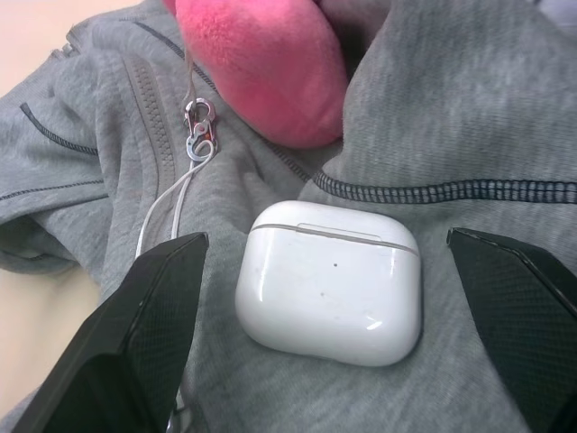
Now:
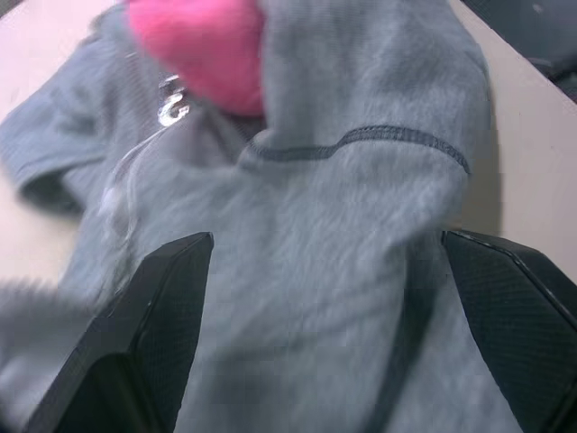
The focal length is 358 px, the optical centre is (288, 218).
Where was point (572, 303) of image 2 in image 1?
on the gripper
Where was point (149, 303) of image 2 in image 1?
on the gripper
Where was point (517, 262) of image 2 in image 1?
on the gripper
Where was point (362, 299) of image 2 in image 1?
out of view
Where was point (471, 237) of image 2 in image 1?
on the gripper
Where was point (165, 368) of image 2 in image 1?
on the gripper
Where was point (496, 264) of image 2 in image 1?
on the gripper
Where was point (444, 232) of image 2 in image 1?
on the gripper
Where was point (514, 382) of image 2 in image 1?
on the gripper
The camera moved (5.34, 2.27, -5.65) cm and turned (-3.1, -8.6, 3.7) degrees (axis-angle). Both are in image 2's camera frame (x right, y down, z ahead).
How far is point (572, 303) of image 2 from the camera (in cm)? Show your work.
Match in image 1: it moves with the camera, so can't triangulate
Estimated depth ≈ 6.2 cm
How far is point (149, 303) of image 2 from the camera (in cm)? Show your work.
Match in image 1: it moves with the camera, so can't triangulate
Estimated depth ≈ 6.4 cm
